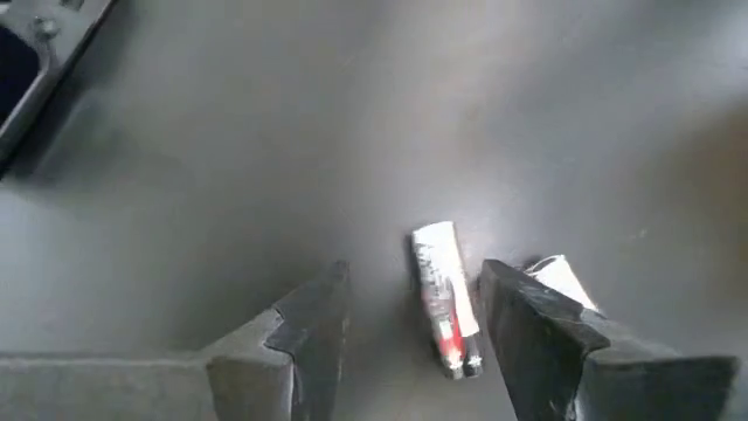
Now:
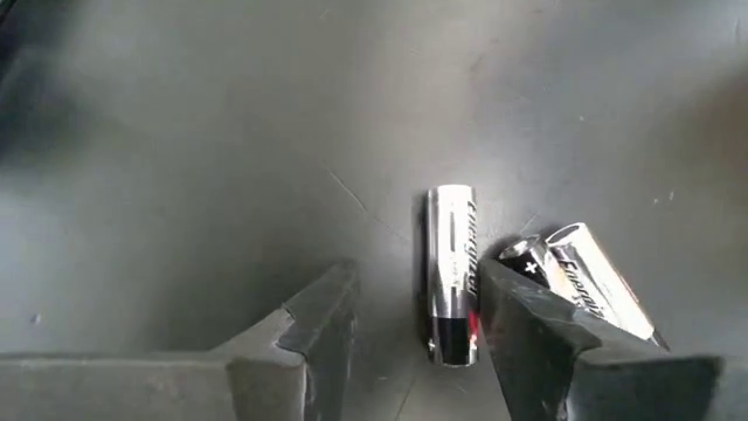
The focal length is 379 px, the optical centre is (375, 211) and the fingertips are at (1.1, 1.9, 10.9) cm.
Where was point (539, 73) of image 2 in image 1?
[530, 118]
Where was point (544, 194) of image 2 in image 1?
[527, 228]
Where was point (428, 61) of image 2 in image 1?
[430, 108]
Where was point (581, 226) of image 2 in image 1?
[559, 258]
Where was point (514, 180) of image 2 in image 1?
[500, 215]
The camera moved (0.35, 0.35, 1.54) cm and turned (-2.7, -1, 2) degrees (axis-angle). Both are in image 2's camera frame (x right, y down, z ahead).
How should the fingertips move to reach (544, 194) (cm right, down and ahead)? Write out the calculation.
Same point in image 1: (527, 228)
Lens distortion: small
With the camera's turn undone = (527, 228) rotated by (2.7, 1, -2) degrees = (535, 205)
Disparity in y = 205 - 194 = 11 px
Pixels from centre = 205 - 211 = -6 px
Depth = (focal length * move down - pixels from centre * move ahead) / disparity = (379 * 0.35 - (-6) * 1.54) / 11 = (132.65 - (-9.24)) / 11 = 141.89 / 11 = 12.9 cm
Right of the camera = (x - centre x) * depth / focal length = (544 - 375) * 12.9 / 379 = 5.8 cm
Down from the camera = (y - centre y) * depth / focal length = (194 - 211) * 12.9 / 379 = -0.6 cm
Offset = (right, down, depth) - fingertips = (5.8, -0.6, 12.9) - (1.1, 1.9, 10.9) = (4.7, -2.5, 2.0) cm
Between the fingers? no
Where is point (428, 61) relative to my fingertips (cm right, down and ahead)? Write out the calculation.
Same point in image 1: (430, 108)
Lens distortion: small
With the camera's turn undone = (430, 108) rotated by (2.7, 1, -2) degrees = (434, 86)
Disparity in y = 86 - 61 = 25 px
Pixels from centre = 86 - 211 = -125 px
Depth = (focal length * move down - pixels from centre * move ahead) / disparity = (379 * 0.35 - (-125) * 1.54) / 25 = (132.65 - (-192.5)) / 25 = 325.15 / 25 = 13.0 cm
Right of the camera = (x - centre x) * depth / focal length = (428 - 375) * 13.0 / 379 = 1.8 cm
Down from the camera = (y - centre y) * depth / focal length = (61 - 211) * 13.0 / 379 = -5.1 cm
Offset = (right, down, depth) - fingertips = (1.8, -5.1, 13.0) - (1.1, 1.9, 10.9) = (0.7, -7.0, 2.1) cm
Between the fingers? no
